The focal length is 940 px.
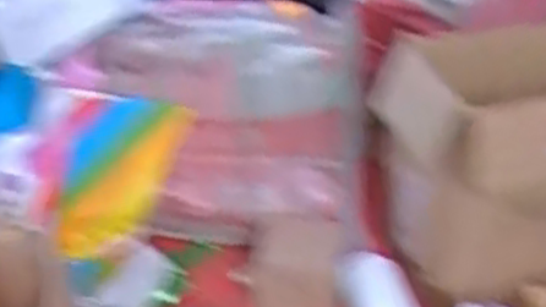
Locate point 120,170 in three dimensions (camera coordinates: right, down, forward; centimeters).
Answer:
(-21.7, 2.4, 132.1)

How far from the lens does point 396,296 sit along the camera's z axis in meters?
1.211

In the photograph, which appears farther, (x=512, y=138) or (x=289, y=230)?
(x=289, y=230)

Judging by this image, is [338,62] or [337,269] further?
[338,62]

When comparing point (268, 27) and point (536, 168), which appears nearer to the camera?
point (536, 168)

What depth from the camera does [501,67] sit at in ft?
4.464

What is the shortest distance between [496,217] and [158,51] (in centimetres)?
55.9

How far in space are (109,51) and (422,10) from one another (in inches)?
20.29

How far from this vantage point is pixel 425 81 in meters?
1.318

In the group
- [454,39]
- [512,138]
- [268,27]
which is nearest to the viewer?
[512,138]

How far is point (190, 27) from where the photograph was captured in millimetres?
1445

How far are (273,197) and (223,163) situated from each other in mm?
89

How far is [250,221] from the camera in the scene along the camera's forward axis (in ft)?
4.337

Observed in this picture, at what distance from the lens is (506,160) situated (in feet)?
3.634

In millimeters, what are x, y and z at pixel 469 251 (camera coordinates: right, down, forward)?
(246, 124, 1198)

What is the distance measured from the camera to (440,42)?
4.255 ft

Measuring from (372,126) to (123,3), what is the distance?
69.6 centimetres

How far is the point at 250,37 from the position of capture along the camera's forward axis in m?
1.438

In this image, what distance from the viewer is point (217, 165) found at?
1317mm

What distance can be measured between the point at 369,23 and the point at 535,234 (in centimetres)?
49.3

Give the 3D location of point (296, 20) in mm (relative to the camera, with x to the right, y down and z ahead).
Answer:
(35, -204, 1451)

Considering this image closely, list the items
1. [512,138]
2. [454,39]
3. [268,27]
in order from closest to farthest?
1. [512,138]
2. [454,39]
3. [268,27]

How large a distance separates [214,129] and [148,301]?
25.8cm
